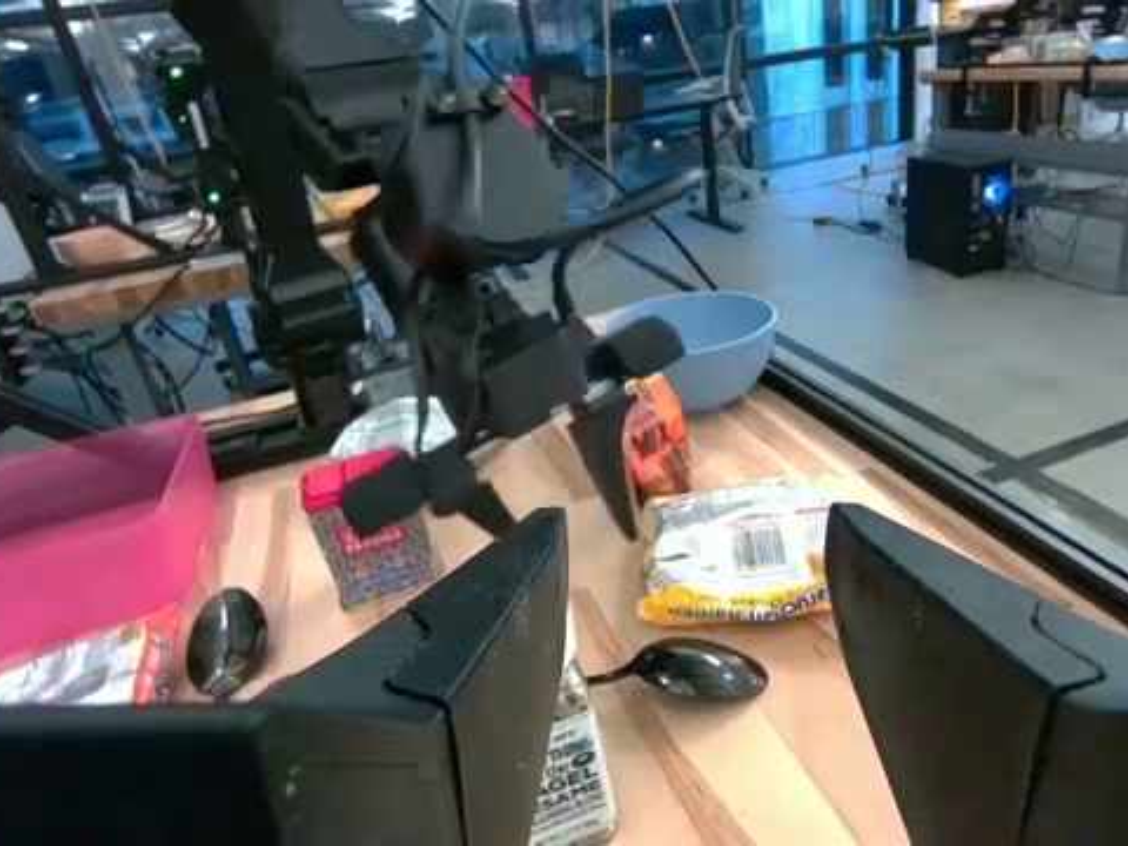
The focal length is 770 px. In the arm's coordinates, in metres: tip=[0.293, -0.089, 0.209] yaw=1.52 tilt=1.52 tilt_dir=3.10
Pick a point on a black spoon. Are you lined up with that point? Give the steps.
Black spoon: at (694, 668)
Spot straight below the gripper: below the image
Gap right in the image: about -0.018 m
Gap up in the image: about 0.197 m
Image right, in the arm's axes = (cos(yaw), sin(yaw)) = (cos(1.52), sin(1.52)) = (0.051, 0.999)
Image up, in the arm's axes = (-sin(yaw), cos(yaw)) = (-0.999, 0.051)
Move = gap right * image right + gap up * image up = -0.018 * (0.051, 0.999) + 0.197 * (-0.999, 0.051) = (-0.198, -0.008) m
Goal = tip + move = (0.293, -0.089) + (-0.198, -0.008) = (0.095, -0.097) m
Distance to move = sqrt((-0.198)^2 + (-0.008)^2) = 0.198 m
Lined up (within 0.02 m)? 0.198 >= 0.02, so no
